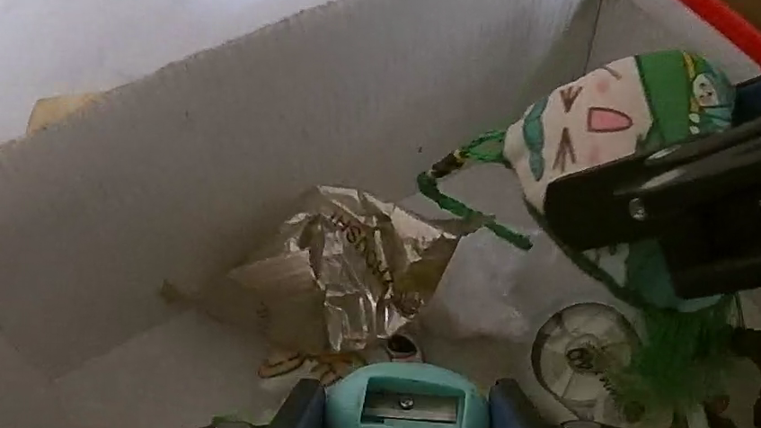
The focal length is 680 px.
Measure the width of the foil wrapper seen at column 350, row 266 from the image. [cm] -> Close to 5.9 cm.
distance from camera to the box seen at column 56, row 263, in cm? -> Depth: 20.0 cm.
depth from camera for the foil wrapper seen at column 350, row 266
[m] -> 0.200 m, roughly.
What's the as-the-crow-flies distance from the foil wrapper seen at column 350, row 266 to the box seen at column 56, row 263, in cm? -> approx 9.9 cm
